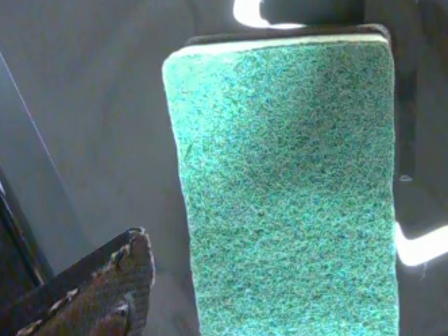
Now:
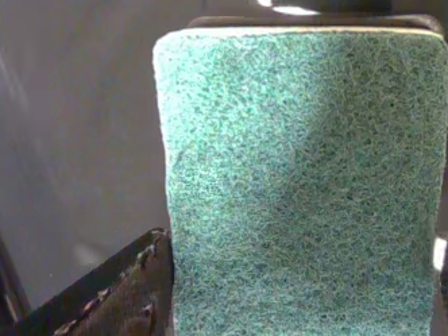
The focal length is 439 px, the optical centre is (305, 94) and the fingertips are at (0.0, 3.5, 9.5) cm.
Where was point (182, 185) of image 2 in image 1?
[192, 172]
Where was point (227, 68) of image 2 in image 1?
[220, 78]
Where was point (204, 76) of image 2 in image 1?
[203, 85]
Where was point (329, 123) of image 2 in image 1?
[303, 115]
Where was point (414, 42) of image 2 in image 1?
[362, 48]
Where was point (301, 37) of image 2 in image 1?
[275, 50]
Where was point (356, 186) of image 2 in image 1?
[327, 162]
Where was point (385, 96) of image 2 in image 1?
[343, 91]
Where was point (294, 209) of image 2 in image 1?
[281, 184]
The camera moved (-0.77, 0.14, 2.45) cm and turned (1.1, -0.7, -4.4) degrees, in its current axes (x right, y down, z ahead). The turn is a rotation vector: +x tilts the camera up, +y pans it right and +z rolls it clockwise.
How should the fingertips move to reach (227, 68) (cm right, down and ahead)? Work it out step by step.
Same point in image 1: (220, 78)
Lens distortion: small
Corrected for the turn = (220, 78) rotated by (-1.1, 0.7, 4.4) degrees = (227, 80)
Disparity in y = 80 - 68 = 12 px
Pixels from centre = 80 - 94 = -14 px
Depth = (focal length × move down - pixels from centre × move ahead) / disparity = (439 × 0.14 - (-14) × 2.45) / 12 = (61.46 - (-34.3)) / 12 = 95.76 / 12 = 8.0 cm
Right of the camera = (x - centre x) × depth / focal length = (227 - 305) × 8.0 / 439 = -1.4 cm
Down from the camera = (y - centre y) × depth / focal length = (68 - 94) × 8.0 / 439 = -0.5 cm
From the fingertips = (right, down, depth) - fingertips = (-1.4, -0.5, 8.0) - (0.0, 3.5, 9.5) = (-1.4, -4.0, -1.5) cm
If I closed now, would that point be between the fingertips? no
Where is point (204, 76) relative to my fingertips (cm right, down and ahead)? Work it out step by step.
Same point in image 1: (203, 85)
Lens distortion: small
Corrected for the turn = (203, 85) rotated by (-1.1, 0.7, 4.4) degrees = (209, 86)
Disparity in y = 86 - 76 = 10 px
Pixels from centre = 86 - 94 = -8 px
Depth = (focal length × move down - pixels from centre × move ahead) / disparity = (439 × 0.14 - (-8) × 2.45) / 10 = (61.46 - (-19.6)) / 10 = 81.06 / 10 = 8.1 cm
Right of the camera = (x - centre x) × depth / focal length = (204 - 305) × 8.1 / 439 = -1.9 cm
Down from the camera = (y - centre y) × depth / focal length = (76 - 94) × 8.1 / 439 = -0.3 cm
From the fingertips = (right, down, depth) - fingertips = (-1.9, -0.3, 8.1) - (0.0, 3.5, 9.5) = (-1.9, -3.8, -1.4) cm
If I closed now, would that point be between the fingertips? no
